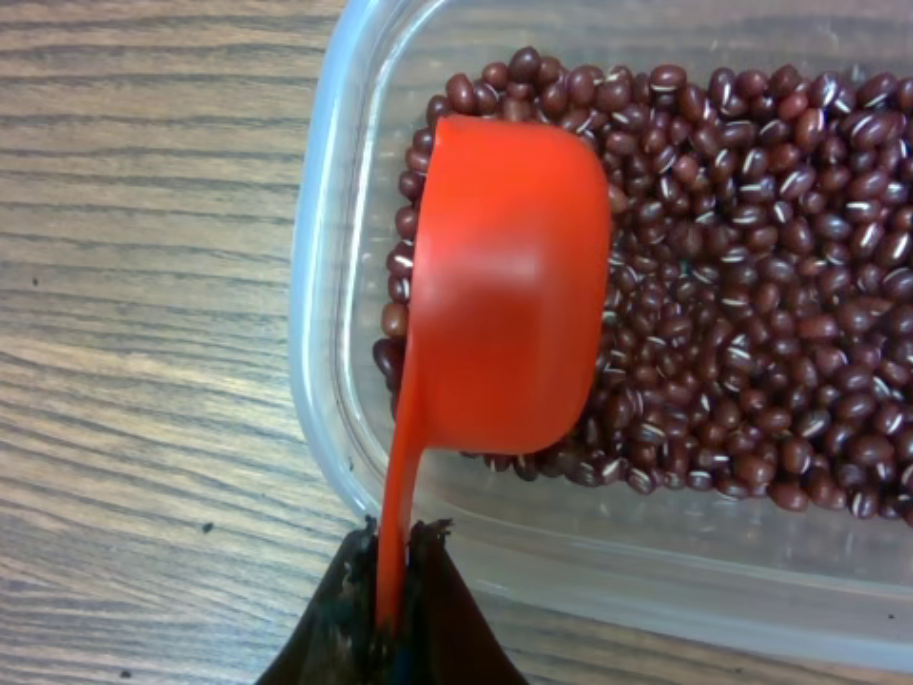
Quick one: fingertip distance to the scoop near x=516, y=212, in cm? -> Around 5.7 centimetres to the scoop near x=516, y=212.
